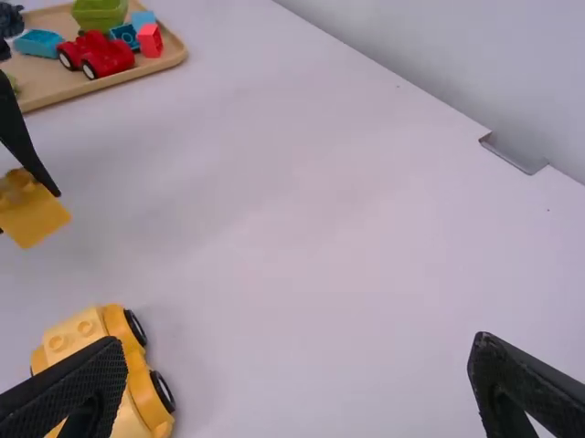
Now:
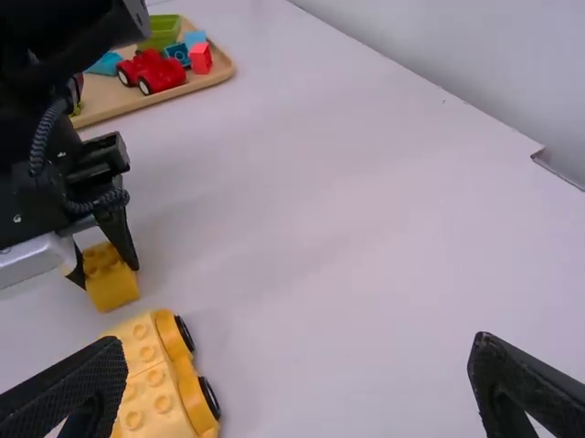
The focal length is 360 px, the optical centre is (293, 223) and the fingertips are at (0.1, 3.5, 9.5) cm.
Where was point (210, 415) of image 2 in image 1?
[163, 410]
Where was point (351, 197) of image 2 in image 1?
[309, 182]
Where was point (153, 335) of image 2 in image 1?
[100, 331]
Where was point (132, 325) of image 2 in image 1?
[76, 322]
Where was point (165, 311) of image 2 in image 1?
[114, 306]
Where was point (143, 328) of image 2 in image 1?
[89, 325]
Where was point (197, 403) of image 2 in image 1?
[149, 398]
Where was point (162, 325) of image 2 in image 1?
[110, 320]
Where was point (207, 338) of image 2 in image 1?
[159, 330]
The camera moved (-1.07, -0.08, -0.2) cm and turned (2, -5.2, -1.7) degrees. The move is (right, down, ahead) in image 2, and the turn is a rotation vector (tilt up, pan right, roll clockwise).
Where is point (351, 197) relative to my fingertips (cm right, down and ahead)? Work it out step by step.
Same point in image 1: (309, 182)
Lens distortion: small
Corrected for the turn = (309, 182) rotated by (-2, 5.2, 1.7) degrees = (343, 195)
Disparity in x = 343 - 351 = -8 px, too small to triangulate
Depth by eye ≈ 34.2 cm
Right of the camera = (x - centre x) · depth / focal length = (351 - 293) · 34.2 / 360 = 5.5 cm
Down from the camera = (y - centre y) · depth / focal length = (197 - 223) · 34.2 / 360 = -2.5 cm
From the fingertips = (right, down, depth) - fingertips = (5.5, -2.5, 34.2) - (0.1, 3.5, 9.5) = (5.4, -6.0, 24.7) cm
Between the fingers? no
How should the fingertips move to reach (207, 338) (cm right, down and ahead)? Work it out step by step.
Same point in image 1: (159, 330)
Lens distortion: small
Corrected for the turn = (159, 330) rotated by (-2, 5.2, 1.7) degrees = (191, 337)
Disparity in x = 191 - 207 = -16 px
Pixels from centre = 191 - 293 = -102 px
Depth = (focal length · move right - pixels from centre · move ahead) / disparity = (360 · (-1.07) - (-102) · (-0.2)) / (-16) = (-385.2 - 20.4) / (-16) = -405.6 / (-16) = 25.4 cm
Right of the camera = (x - centre x) · depth / focal length = (207 - 293) · 25.4 / 360 = -6.1 cm
Down from the camera = (y - centre y) · depth / focal length = (338 - 223) · 25.4 / 360 = 8.1 cm
From the fingertips = (right, down, depth) - fingertips = (-6.1, 8.1, 25.4) - (0.1, 3.5, 9.5) = (-6.2, 4.6, 15.9) cm
Between the fingers? no
